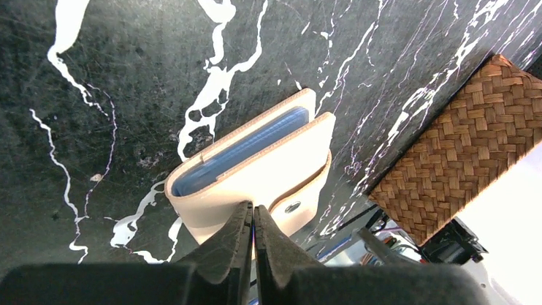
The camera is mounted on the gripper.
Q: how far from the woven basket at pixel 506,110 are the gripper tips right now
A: Around 0.263 meters to the woven basket at pixel 506,110.
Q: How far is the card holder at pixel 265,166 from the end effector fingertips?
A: approx 0.024 meters
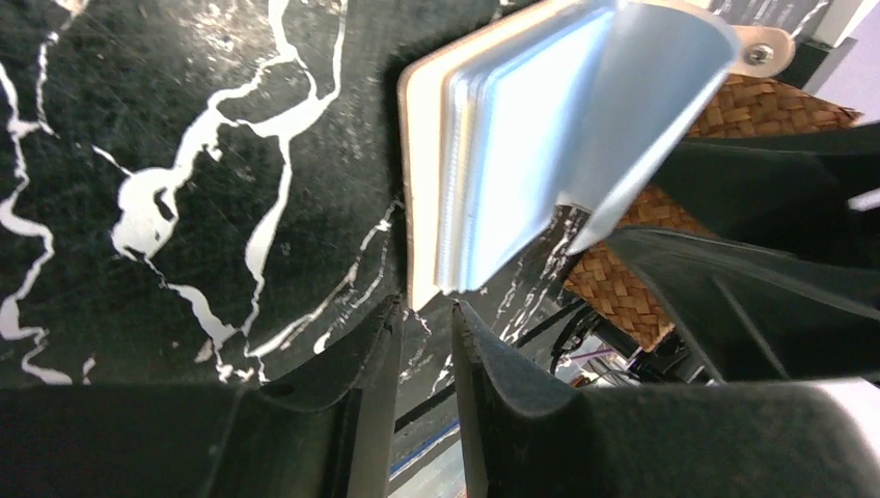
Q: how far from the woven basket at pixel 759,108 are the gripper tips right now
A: Around 0.256 meters to the woven basket at pixel 759,108.
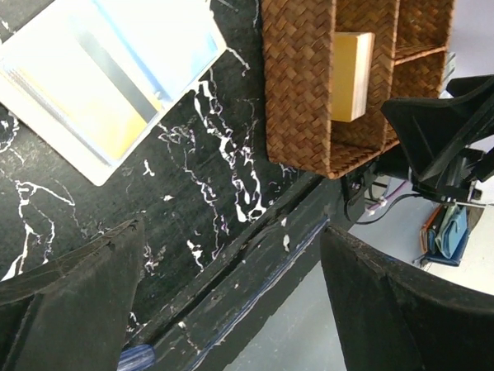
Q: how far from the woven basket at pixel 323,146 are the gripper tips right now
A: Around 0.198 meters to the woven basket at pixel 323,146.
